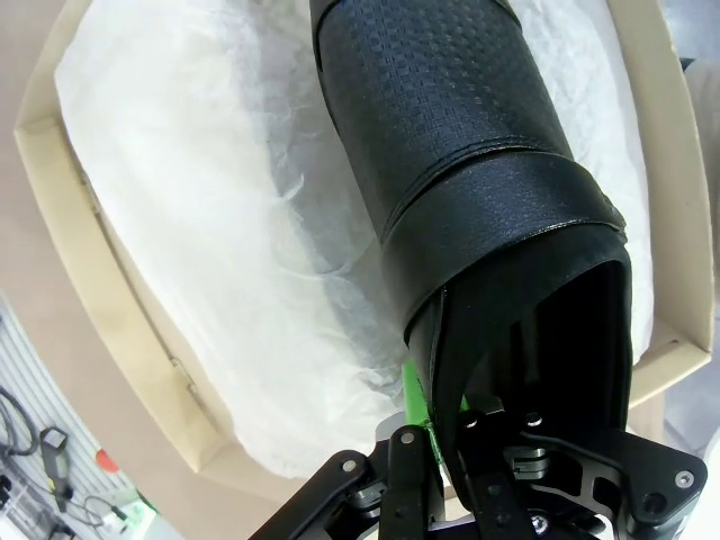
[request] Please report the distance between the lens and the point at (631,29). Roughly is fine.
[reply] 0.16 metres
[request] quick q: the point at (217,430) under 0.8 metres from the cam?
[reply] yes
